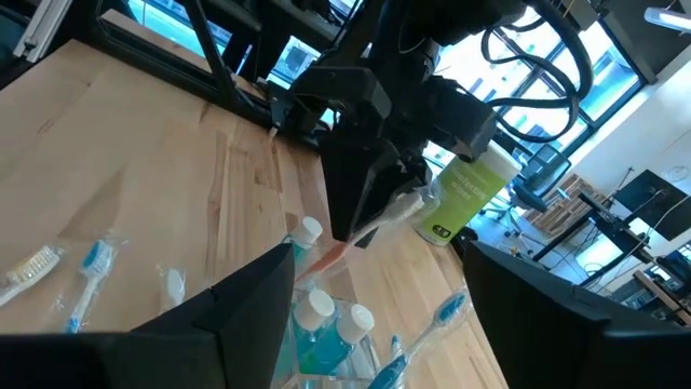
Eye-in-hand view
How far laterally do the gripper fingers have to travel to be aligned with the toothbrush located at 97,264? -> 8.1 in left, approximately.
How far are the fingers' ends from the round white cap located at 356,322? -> Estimated at 6.3 in.
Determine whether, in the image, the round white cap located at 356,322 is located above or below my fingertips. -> The round white cap located at 356,322 appears below the fingertips in the image.
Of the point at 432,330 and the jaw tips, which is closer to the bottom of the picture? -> The point at 432,330 is nearer the bottom of the picture than the jaw tips.
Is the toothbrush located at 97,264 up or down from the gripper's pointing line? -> The gripper should go down.
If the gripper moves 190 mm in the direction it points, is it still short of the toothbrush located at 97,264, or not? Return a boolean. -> false
